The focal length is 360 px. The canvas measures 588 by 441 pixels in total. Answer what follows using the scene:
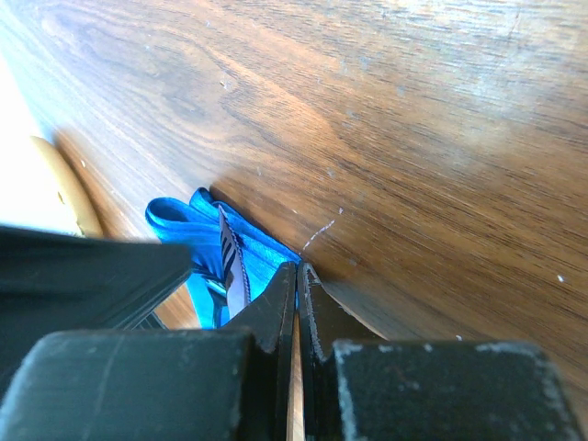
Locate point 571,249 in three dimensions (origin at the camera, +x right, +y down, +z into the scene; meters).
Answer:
(0.055, 0.005, 0.073)

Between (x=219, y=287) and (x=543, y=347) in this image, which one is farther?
(x=219, y=287)

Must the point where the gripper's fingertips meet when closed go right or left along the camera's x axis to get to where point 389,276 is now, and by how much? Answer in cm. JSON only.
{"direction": "right", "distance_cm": 3.0}

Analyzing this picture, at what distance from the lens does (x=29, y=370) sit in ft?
0.106

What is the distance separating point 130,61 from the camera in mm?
187

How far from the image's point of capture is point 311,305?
9.7 centimetres

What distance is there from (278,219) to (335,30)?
0.078 m

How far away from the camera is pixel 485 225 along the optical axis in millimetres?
84

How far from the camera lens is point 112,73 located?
0.698 ft

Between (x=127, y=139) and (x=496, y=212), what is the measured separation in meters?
0.242

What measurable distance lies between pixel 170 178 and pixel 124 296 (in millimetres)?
103

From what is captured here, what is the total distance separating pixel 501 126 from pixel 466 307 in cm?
5.1

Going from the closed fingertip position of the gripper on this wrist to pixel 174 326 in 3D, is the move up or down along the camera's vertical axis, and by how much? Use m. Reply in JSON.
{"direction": "down", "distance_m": 0.106}

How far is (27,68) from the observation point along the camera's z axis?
1.283 feet

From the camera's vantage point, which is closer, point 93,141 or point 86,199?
point 93,141

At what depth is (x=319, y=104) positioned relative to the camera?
0.105 meters

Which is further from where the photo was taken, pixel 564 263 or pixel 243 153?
pixel 243 153

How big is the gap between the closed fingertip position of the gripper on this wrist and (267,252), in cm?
1.6

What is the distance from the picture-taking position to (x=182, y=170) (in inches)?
7.93

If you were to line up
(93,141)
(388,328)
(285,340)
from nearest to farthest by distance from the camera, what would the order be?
(285,340) → (388,328) → (93,141)

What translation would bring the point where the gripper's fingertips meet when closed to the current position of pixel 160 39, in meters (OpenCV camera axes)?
(-0.059, -0.098, 0.005)

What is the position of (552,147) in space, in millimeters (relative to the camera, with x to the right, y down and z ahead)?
(47, -15, 67)

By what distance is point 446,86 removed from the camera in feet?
0.250

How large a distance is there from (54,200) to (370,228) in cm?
69.7

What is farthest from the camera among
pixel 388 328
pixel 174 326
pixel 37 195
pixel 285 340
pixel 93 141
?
pixel 37 195

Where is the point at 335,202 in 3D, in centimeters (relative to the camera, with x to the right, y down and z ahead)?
(1.1, -0.8, 11.9)

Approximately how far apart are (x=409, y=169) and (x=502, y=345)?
0.214 feet
